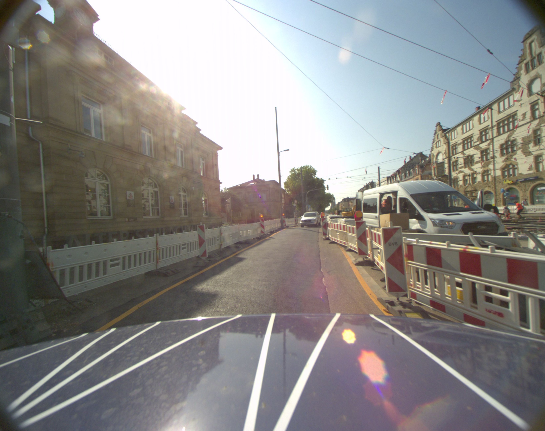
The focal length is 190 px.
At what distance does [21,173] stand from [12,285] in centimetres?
946

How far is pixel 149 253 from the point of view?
16.8 ft

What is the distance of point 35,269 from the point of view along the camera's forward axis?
267 cm

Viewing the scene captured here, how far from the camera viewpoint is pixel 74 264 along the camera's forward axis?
3627mm

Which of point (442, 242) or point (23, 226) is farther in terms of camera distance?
point (23, 226)

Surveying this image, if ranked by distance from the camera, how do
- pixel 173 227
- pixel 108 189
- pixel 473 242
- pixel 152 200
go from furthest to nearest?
pixel 173 227, pixel 152 200, pixel 108 189, pixel 473 242

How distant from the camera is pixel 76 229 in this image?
9.20 m

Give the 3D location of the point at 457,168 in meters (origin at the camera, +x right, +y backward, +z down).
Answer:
(39.75, -41.43, -10.64)

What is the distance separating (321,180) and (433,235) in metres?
56.0

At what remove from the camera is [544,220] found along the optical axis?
54.6 ft

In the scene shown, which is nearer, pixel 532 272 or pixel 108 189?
pixel 532 272

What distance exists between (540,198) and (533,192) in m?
1.06

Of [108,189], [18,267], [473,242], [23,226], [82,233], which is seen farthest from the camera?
[108,189]

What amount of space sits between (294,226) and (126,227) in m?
17.4

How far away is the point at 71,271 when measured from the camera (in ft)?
11.8

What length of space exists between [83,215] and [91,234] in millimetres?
1022

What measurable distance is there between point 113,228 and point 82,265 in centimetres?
893

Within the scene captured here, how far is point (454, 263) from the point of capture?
336 centimetres

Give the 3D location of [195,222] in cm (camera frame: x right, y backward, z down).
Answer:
(-731, -1800, 43)

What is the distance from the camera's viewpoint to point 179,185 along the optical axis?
16193 millimetres

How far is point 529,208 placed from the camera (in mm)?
24584

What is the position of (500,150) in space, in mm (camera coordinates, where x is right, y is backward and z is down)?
(36970, -31200, -10933)
